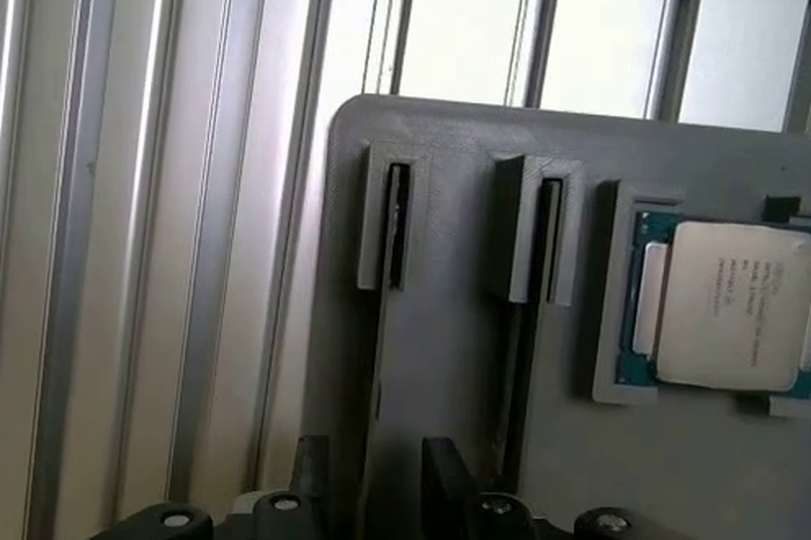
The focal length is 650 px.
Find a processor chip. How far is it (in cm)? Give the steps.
Position in the image: (738, 297)
Endpoints: (724, 388), (748, 225)
Apparent span = sqrt((748 - 724)^2 + (388 - 225)^2) = 165 px
True span ≈ 4.2 cm
Depth = focal length * true span / apparent span = 650 * 4.2 / 165 = 16.5 cm
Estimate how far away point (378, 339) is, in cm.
15.2
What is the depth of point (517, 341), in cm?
17.3
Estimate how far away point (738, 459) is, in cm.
18.0
